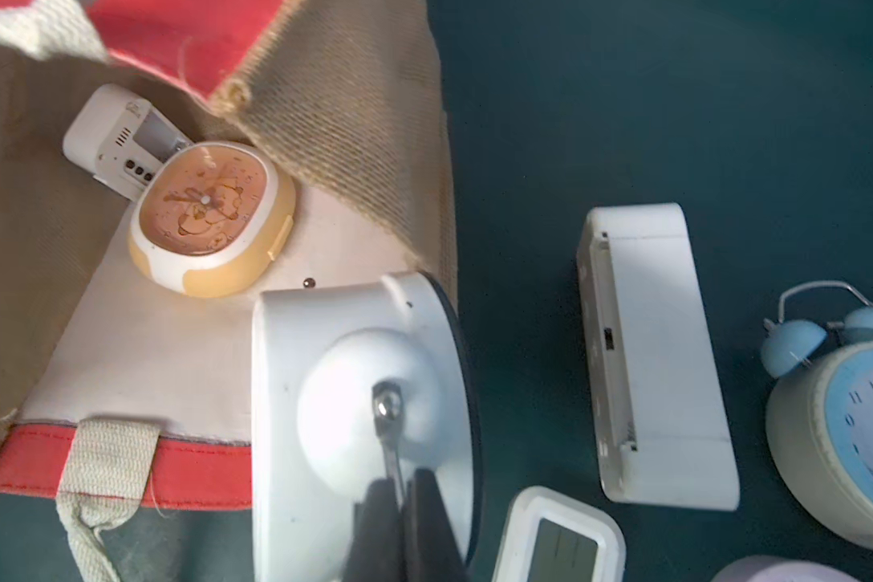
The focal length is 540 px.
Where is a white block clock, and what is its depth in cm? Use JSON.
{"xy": [653, 360], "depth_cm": 26.5}
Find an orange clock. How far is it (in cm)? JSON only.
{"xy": [209, 214], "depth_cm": 34.6}
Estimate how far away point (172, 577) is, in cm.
31.3
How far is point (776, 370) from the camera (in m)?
0.293
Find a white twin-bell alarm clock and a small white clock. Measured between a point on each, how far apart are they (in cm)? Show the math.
White twin-bell alarm clock: pixel (349, 420), depth ~ 9.9 cm
Small white clock: pixel (123, 144), depth ~ 34.3 cm
Difference across the image ~ 17.7 cm
Depth difference = 34.3 - 9.9 = 24.4 cm
Total distance = sqrt(difference across the image**2 + depth difference**2) = sqrt(17.7**2 + 24.4**2) = 30.1 cm
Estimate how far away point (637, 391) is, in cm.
26.0
